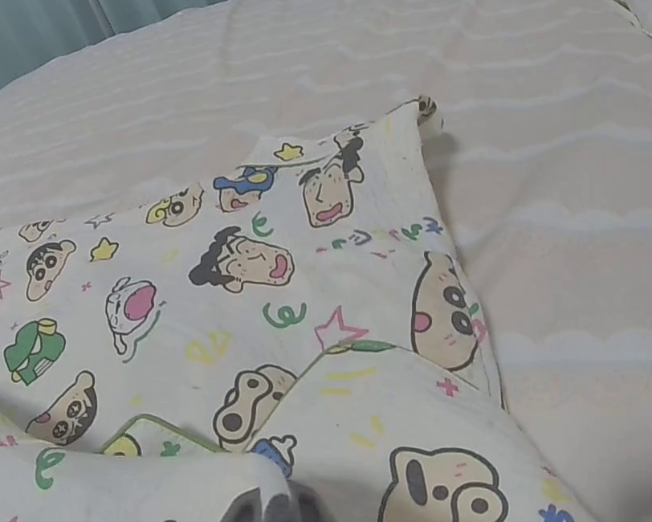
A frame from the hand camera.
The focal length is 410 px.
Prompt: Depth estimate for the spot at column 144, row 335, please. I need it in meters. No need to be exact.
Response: Looks like 0.20 meters.

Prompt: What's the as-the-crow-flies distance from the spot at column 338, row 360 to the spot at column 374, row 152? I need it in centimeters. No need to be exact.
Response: Roughly 12 centimeters in a straight line.

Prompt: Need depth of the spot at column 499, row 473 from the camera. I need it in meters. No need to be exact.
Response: It's about 0.12 meters away.

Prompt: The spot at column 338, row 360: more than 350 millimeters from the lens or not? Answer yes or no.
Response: No.

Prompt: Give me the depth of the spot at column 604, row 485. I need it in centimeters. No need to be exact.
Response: 12 centimeters or so.

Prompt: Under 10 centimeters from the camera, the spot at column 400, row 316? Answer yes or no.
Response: No.

